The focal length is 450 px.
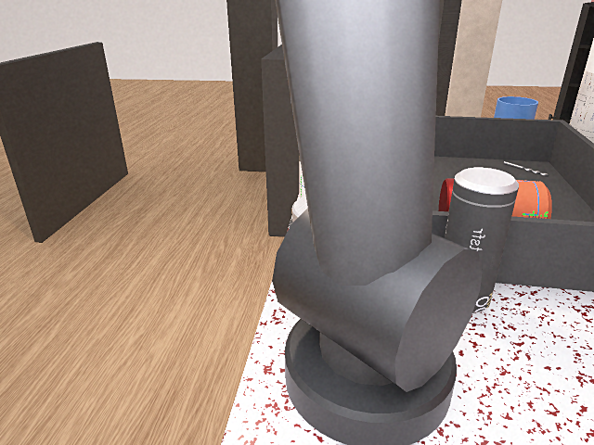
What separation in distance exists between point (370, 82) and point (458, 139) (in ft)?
2.152

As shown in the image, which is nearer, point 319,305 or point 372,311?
point 372,311

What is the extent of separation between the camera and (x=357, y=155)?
8.62 inches

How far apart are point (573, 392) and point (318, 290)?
0.749 feet

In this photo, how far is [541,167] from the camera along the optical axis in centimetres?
76.5

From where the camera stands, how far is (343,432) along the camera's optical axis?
30.3cm

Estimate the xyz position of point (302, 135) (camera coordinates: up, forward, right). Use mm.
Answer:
(46, 235, 3)

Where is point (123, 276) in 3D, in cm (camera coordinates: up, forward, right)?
(-20.7, 170.6, -65.9)

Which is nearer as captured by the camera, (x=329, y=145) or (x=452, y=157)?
(x=329, y=145)

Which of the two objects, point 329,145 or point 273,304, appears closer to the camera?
point 329,145

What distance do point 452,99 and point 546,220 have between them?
7.854ft

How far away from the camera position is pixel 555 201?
644mm

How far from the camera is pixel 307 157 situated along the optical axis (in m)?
0.241

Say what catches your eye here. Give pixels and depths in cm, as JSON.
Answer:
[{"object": "can", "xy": [482, 220], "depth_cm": 38.4}]

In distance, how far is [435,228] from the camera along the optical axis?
45.9 cm

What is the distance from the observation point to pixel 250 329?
4.720 feet

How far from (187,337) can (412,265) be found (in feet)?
4.141

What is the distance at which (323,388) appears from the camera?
312mm
